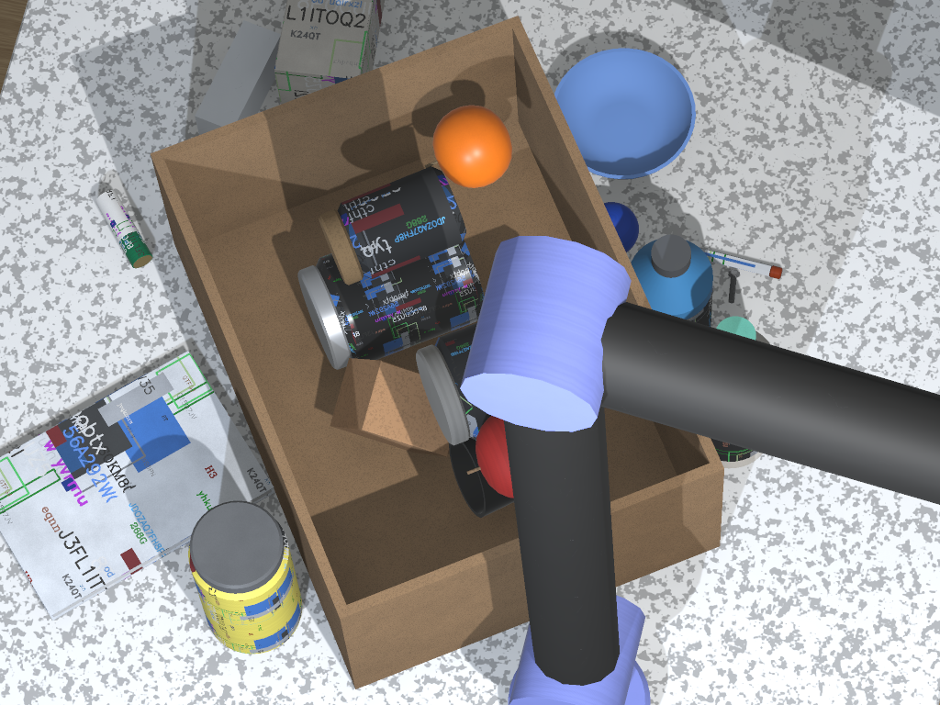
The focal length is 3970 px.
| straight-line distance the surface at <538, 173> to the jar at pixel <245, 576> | 0.47 m |
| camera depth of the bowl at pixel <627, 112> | 3.18 m |
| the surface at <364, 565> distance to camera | 3.05 m |
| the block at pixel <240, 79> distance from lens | 3.16 m |
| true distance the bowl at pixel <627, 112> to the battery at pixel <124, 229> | 0.41 m |
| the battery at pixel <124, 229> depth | 3.15 m |
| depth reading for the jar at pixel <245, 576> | 2.89 m |
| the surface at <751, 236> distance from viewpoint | 3.14 m |
